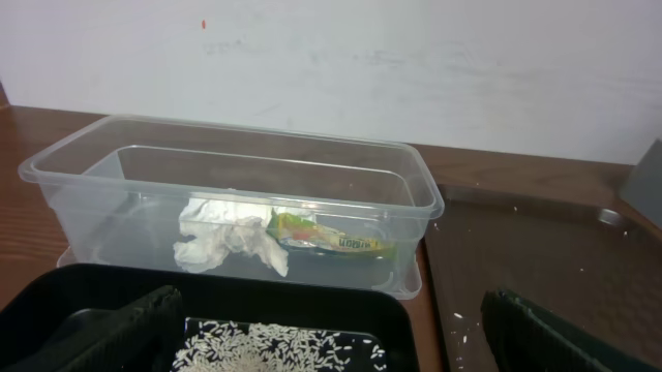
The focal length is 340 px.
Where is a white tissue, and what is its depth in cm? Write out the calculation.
Location: (226, 223)
Opposite edges: (183, 235), (273, 239)
Span in pixels = √((273 - 183)² + (239 - 235)²) = 90 px
True span ≈ 7.2 cm
Depth = focal length × true span / span in pixels = 340 × 7.2 / 90 = 27.2 cm
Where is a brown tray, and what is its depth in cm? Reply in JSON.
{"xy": [564, 252], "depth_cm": 38.8}
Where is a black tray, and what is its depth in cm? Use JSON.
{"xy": [81, 289], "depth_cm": 25.4}
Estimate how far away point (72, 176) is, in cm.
23.3
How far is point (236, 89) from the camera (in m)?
0.57
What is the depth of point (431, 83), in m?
0.57
